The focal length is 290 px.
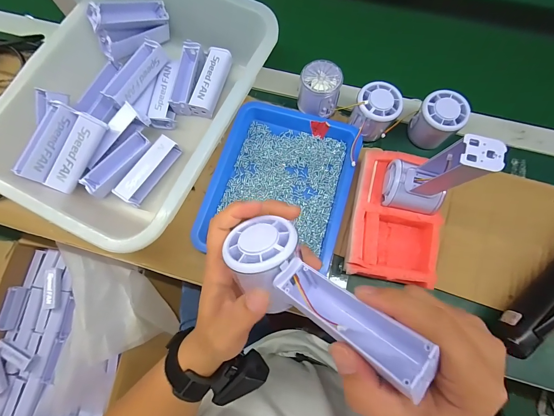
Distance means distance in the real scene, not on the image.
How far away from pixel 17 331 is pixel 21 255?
19.2cm

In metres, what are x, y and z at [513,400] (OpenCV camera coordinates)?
(0.818, 0.663, 0.992)

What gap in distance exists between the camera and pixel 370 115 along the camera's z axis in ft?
1.178

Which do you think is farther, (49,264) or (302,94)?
(49,264)

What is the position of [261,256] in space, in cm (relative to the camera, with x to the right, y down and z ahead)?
(-1.1, 3.4, 20.3)

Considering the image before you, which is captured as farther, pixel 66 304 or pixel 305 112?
pixel 66 304

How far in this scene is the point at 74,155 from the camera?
35.9cm

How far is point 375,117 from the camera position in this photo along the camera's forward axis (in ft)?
1.183

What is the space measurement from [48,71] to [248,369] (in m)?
0.429

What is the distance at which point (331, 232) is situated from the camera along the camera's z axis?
1.160 ft

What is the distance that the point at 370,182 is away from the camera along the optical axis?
13.74 inches

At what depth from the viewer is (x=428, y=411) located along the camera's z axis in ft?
0.516

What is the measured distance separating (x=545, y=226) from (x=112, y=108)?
587 millimetres

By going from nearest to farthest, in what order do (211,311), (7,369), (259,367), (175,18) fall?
1. (211,311)
2. (259,367)
3. (175,18)
4. (7,369)

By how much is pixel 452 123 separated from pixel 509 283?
20.3 cm

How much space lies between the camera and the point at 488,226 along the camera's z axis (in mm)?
359

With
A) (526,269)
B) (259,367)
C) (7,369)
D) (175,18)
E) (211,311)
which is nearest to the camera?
(211,311)

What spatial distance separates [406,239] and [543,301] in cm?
14.9

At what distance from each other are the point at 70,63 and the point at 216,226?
349 millimetres

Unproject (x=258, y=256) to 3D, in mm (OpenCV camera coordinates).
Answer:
(-13, 34, 204)

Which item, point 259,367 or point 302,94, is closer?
point 259,367

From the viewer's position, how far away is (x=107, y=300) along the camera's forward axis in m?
0.642

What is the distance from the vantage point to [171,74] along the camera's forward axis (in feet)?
1.367
